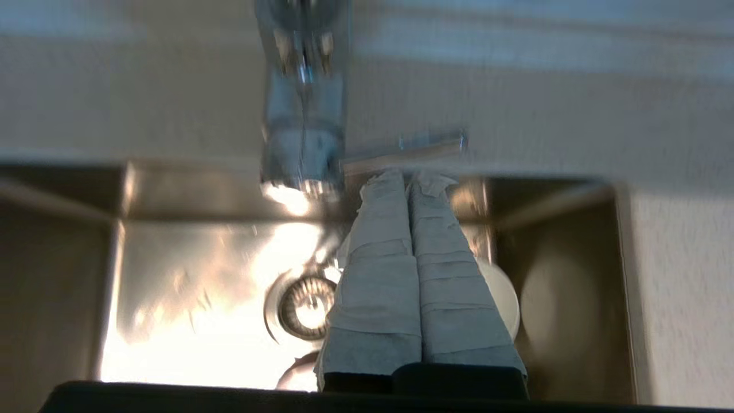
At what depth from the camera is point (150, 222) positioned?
458 millimetres

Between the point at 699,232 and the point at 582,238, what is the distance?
86 millimetres

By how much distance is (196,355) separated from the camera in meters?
0.46

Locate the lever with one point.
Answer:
(404, 154)

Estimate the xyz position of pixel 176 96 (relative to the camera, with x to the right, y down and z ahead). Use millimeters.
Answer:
(-140, -81, 267)

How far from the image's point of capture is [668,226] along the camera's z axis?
1.003 ft

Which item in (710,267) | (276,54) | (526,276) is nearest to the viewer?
(276,54)

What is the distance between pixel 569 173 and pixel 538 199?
82mm

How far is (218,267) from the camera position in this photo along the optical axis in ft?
1.55

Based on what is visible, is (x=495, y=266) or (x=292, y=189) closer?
(x=292, y=189)

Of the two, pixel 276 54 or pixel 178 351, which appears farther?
pixel 178 351

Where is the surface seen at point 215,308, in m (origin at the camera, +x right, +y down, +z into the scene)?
(-0.195, 0.129, 0.468)

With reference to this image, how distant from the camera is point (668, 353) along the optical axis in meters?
0.29

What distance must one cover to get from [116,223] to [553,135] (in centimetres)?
49.4

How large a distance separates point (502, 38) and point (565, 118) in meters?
0.09

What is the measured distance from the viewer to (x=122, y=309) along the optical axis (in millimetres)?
455

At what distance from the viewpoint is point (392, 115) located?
11.36 inches

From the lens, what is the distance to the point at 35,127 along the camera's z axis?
0.829 ft
